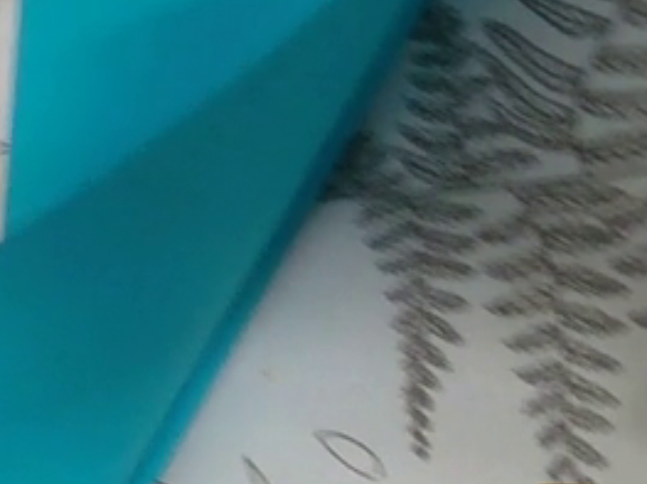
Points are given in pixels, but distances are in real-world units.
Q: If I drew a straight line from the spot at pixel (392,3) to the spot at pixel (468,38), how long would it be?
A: 1.0 cm
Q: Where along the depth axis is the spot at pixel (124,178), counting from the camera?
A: 13.7 cm
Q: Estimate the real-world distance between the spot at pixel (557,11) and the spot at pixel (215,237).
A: 5.4 cm
